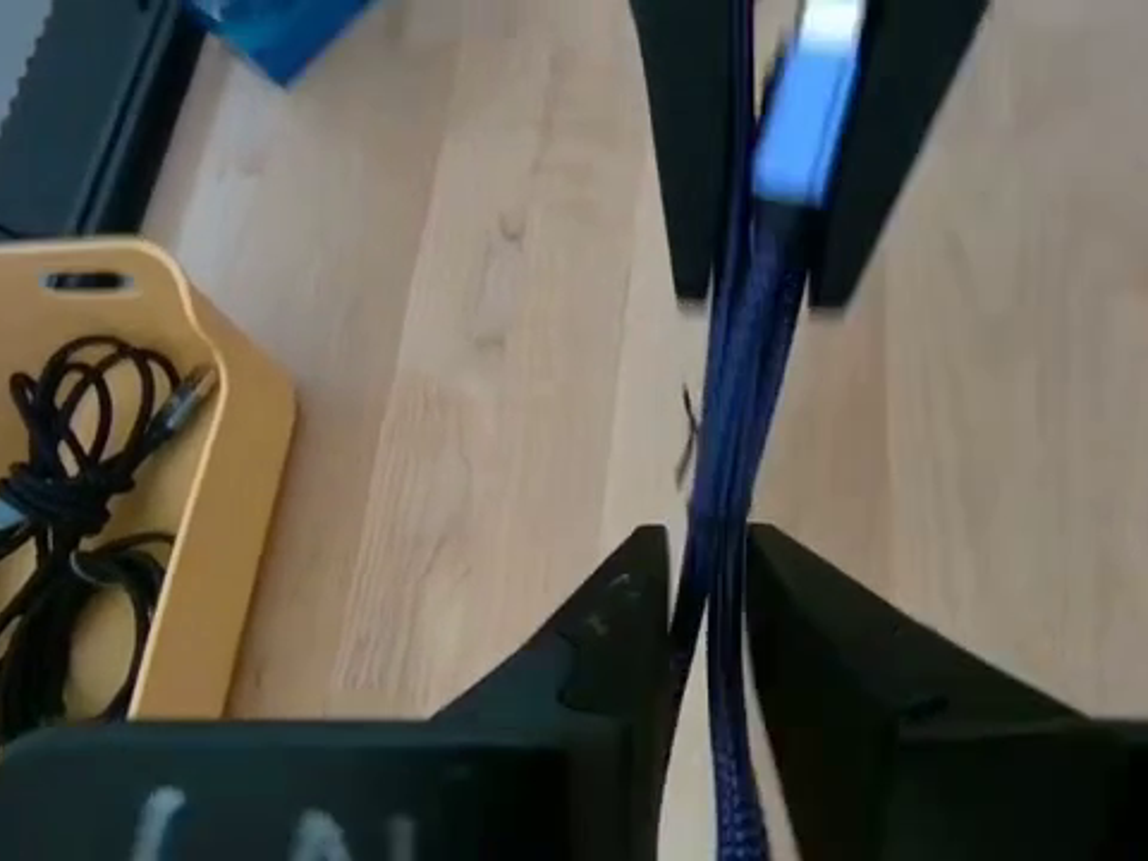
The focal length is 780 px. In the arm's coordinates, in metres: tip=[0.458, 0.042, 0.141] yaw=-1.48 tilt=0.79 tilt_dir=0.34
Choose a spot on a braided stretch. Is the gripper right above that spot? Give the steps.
Braided stretch: at (711, 515)
Where the gripper would land: (709, 572)
Error right in the picture ≈ 0.002 m
Error up in the picture ≈ 0.004 m
Picture right, in the arm's axes = (cos(yaw), sin(yaw)) = (cos(-1.48), sin(-1.48)) = (0.091, -0.996)
Picture up, in the arm's axes = (-sin(yaw), cos(yaw)) = (0.996, 0.091)
Move = error right · picture right + error up · picture up = 0.002 · (0.091, -0.996) + 0.004 · (0.996, 0.091) = (0.004, -0.002) m
Goal = tip + move = (0.458, 0.042) + (0.004, -0.002) = (0.462, 0.040) m
Distance to move = √(0.004² + (-0.002)²) = 0.004 m
Lined up (within 0.02 m)? 0.004 < 0.02, so yes
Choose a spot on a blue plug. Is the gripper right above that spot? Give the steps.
Blue plug: at (804, 108)
Where the gripper would land: (709, 572)
Error right in the picture ≈ 0.019 m
Error up in the picture ≈ 0.044 m
Picture right, in the arm's axes = (cos(yaw), sin(yaw)) = (cos(-1.48), sin(-1.48)) = (0.091, -0.996)
Picture up, in the arm's axes = (-sin(yaw), cos(yaw)) = (0.996, 0.091)
Move = error right · picture right + error up · picture up = 0.019 · (0.091, -0.996) + 0.044 · (0.996, 0.091) = (0.046, -0.015) m
Goal = tip + move = (0.458, 0.042) + (0.046, -0.015) = (0.504, 0.027) m
Distance to move = √(0.046² + (-0.015)²) = 0.048 m
Lined up (within 0.02 m)? 0.048 ≥ 0.02, so no
